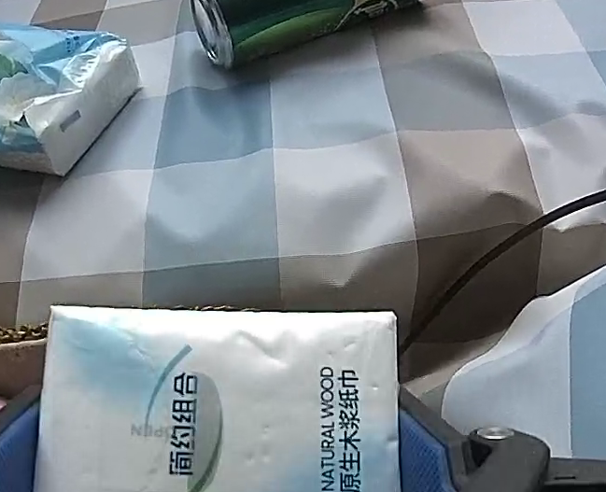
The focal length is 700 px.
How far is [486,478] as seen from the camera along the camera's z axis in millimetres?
91

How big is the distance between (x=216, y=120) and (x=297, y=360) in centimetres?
25.5

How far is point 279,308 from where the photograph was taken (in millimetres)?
305

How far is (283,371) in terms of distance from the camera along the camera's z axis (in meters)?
0.130

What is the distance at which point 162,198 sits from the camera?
1.094ft

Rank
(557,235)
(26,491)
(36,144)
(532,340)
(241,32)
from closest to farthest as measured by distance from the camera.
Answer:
(26,491), (532,340), (557,235), (36,144), (241,32)

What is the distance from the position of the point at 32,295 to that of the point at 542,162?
0.252 metres

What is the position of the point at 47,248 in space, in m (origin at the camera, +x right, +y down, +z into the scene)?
(-0.123, 0.002, 0.323)

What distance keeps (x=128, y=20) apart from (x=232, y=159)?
181 mm

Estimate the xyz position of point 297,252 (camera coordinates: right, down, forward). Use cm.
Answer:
(-0.2, 0.3, 31.1)

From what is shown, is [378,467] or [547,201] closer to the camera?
[378,467]

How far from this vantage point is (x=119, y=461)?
0.118 metres

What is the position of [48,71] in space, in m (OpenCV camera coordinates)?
(-0.134, -0.094, 0.347)

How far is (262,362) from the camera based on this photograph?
13.0cm

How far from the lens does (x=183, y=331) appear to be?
0.431 feet

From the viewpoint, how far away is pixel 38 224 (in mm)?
332

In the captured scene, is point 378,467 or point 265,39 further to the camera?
point 265,39

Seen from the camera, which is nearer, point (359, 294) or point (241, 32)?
point (359, 294)

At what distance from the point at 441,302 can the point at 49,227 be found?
0.630 feet

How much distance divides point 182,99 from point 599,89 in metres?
0.231

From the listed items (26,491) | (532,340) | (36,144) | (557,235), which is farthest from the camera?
(36,144)

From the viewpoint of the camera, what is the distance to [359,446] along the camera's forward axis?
0.124 meters

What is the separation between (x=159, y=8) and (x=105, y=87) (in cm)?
12.2
